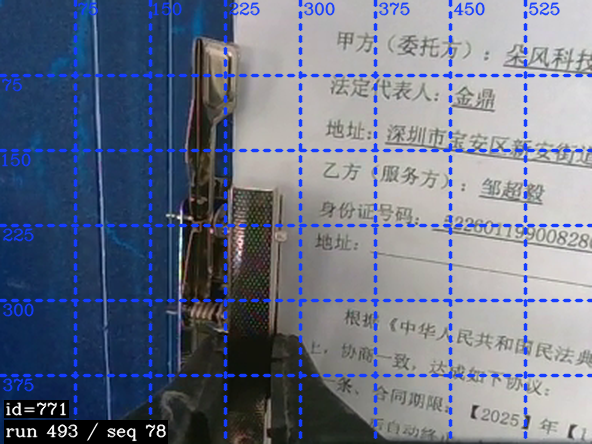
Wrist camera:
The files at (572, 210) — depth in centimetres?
about 13.6 cm
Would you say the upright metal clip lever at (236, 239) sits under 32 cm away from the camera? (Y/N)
Y
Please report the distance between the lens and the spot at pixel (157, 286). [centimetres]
about 16.9 cm
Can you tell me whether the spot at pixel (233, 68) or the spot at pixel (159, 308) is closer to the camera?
the spot at pixel (233, 68)
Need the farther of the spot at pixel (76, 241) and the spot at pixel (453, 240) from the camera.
the spot at pixel (76, 241)
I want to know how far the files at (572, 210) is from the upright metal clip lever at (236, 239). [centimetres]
about 7.1 cm
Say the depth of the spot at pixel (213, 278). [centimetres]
about 14.8 cm
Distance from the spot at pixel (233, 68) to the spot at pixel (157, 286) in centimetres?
about 6.1 cm
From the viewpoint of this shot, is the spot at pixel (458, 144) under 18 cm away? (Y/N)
Y
